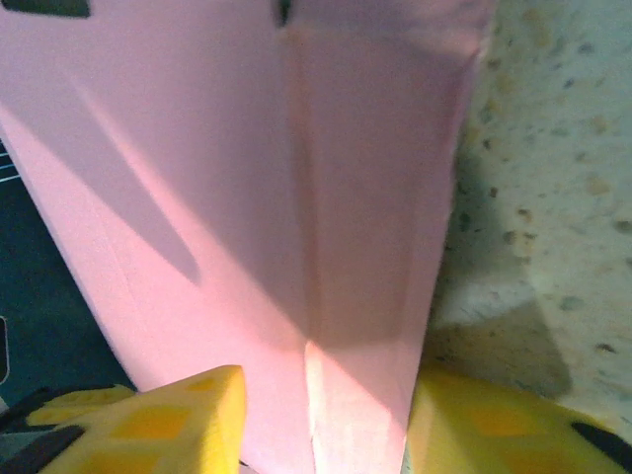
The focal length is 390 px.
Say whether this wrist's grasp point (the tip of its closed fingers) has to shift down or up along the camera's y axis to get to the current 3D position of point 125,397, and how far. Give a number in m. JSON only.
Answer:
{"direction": "down", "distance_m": 0.060}

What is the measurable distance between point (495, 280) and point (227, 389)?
0.187ft

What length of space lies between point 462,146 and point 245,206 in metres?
0.064

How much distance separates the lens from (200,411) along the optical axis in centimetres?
6.9

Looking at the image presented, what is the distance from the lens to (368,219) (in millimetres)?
81

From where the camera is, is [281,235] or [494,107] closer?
[494,107]

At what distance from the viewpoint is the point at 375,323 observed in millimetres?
93

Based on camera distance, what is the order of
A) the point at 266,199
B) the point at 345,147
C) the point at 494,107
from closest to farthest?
the point at 494,107 < the point at 345,147 < the point at 266,199

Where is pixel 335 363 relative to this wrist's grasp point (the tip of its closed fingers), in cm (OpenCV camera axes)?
(0.4, 0.1, 1.8)

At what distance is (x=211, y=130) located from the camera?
10.2 centimetres

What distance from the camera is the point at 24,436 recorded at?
19.9cm

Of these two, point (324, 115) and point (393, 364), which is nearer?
point (324, 115)

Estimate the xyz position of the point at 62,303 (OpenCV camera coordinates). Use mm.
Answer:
(-405, 100, 609)

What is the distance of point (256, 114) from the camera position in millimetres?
89

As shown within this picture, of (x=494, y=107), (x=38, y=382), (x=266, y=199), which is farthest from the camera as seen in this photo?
(x=38, y=382)

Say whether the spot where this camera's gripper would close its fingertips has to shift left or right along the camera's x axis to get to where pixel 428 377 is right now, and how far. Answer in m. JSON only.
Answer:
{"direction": "right", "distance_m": 0.022}

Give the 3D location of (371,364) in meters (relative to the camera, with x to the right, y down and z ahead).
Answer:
(0.014, 0.032, 0.101)

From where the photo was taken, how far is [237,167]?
0.337 ft

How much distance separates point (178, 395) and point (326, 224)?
4.7 cm

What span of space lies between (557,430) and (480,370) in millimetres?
19

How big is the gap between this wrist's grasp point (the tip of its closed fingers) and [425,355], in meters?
0.025

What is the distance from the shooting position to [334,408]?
0.404 feet

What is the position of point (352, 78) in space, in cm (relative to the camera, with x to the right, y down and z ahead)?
(0.6, -2.9, 6.8)

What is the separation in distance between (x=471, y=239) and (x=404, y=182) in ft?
0.052

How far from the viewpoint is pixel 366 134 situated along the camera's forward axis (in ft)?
0.236

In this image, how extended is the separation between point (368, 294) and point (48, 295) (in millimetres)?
672

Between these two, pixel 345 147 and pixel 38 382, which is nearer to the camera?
pixel 345 147
